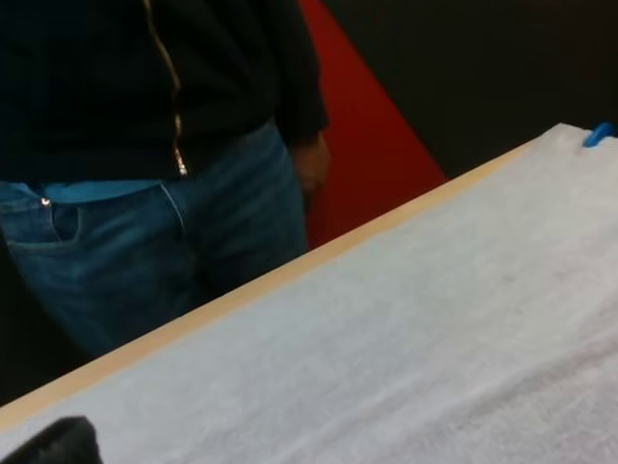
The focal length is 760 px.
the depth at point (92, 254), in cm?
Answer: ~79.5cm
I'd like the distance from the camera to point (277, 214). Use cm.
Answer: ~91.6cm
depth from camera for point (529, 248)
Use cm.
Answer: ~67.5cm
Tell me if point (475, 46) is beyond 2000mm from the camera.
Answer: no
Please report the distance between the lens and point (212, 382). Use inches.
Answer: ~25.4in
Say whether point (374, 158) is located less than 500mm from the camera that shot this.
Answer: no
